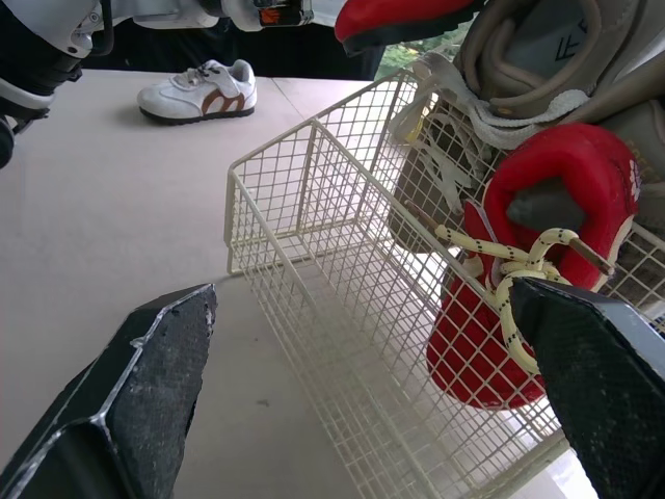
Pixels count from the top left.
Q1. Report the depth value at pixel 640,272. I need it in centimeters. No need to be exact. Leave out the unit.
A1. 20

Q2. How far does the camera sit from pixel 539,214? I need it in centimeters. No need to be exact. Leave out the unit.
A2. 16

Q3. Checking: how far is pixel 57,222 from pixel 508,243? I need it in centimeters. No need to be exact. Leave out the unit.
A3. 37

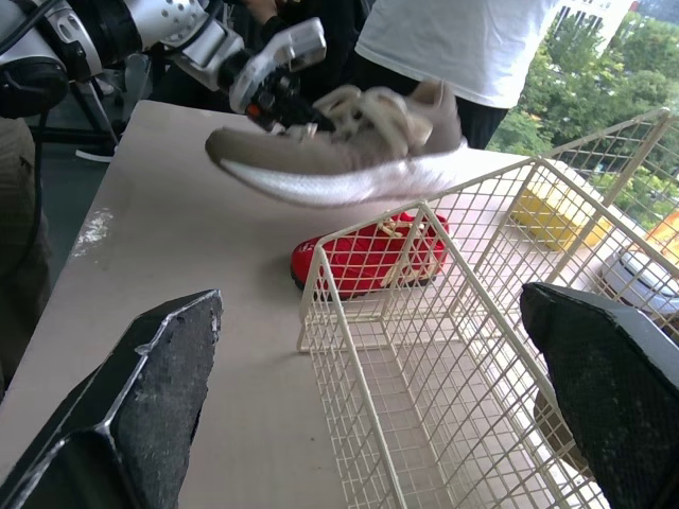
Q4. Report the depth value at pixel 584,450. I need it in centimeters. No need to be exact. Leave out the unit.
A4. 8

Q5. How far does the camera sit from pixel 251,416? I need it in centimeters. No need to be exact. Leave out the unit.
A5. 27

Q6. Checking: how far is pixel 270,128 from pixel 614,441? I need it in centimeters. No need to be exact. Leave out the unit.
A6. 39

